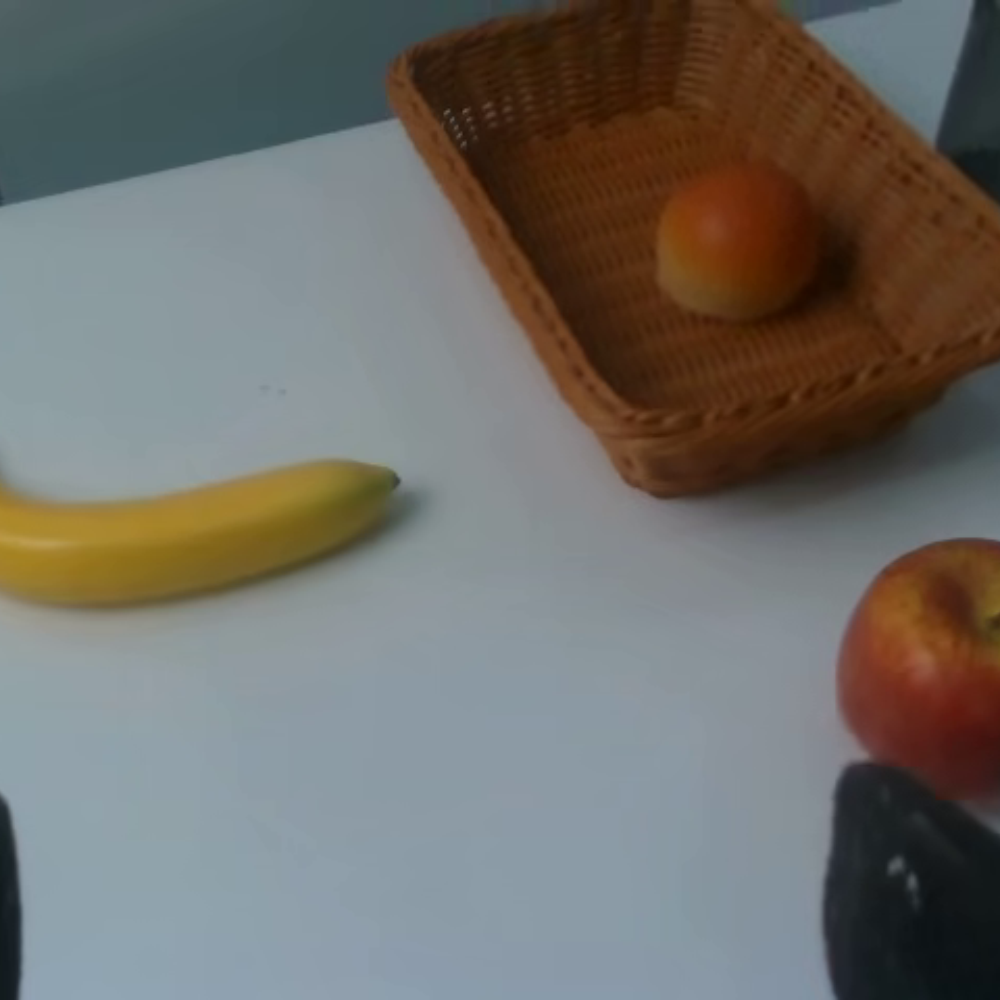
> Would moving the gripper 200 millimeters in its pointing direction leave it still before the basket at (742, 448)?
[1] No [2] Yes
2
> How far is it, along the gripper's heading, from the fingertips to the apple at (944, 661)?
[1] 396 millimeters [2] 229 millimeters
2
> How far does the hand need to go straight ahead to be even with the banana at (151, 534)?
[1] 324 millimeters [2] 554 millimeters
1
